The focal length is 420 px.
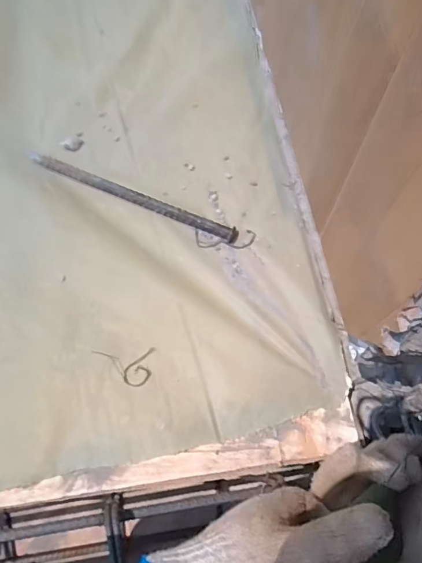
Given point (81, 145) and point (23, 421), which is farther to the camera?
point (81, 145)

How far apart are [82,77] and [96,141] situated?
13.8 centimetres

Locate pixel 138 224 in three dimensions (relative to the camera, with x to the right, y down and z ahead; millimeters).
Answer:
(-100, -79, 587)

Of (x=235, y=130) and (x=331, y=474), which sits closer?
(x=331, y=474)

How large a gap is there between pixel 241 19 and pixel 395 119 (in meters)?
0.32

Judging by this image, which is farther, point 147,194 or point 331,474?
point 147,194

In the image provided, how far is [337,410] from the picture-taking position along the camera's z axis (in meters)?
0.49

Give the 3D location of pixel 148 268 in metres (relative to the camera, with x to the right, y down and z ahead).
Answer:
(-0.083, -0.017, 0.564)

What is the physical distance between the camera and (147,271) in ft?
1.85

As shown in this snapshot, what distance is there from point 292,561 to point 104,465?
0.30 metres

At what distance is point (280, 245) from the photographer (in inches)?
22.75

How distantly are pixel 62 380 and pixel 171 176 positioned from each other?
32.5 cm

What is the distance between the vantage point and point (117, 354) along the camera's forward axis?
1.728 feet

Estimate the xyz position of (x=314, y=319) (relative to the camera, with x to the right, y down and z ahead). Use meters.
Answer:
(0.130, 0.048, 0.533)

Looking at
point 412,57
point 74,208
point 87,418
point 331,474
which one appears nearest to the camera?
point 331,474

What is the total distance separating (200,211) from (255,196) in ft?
0.27

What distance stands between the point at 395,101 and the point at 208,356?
0.58 metres

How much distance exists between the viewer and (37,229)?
0.60 metres

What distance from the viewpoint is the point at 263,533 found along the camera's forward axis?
0.25m

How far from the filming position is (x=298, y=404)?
499 millimetres

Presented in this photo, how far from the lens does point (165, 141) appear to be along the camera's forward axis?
0.66 metres

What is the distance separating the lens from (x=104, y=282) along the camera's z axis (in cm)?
56.1

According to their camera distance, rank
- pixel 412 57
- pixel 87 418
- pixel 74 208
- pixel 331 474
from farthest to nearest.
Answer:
pixel 412 57 → pixel 74 208 → pixel 87 418 → pixel 331 474
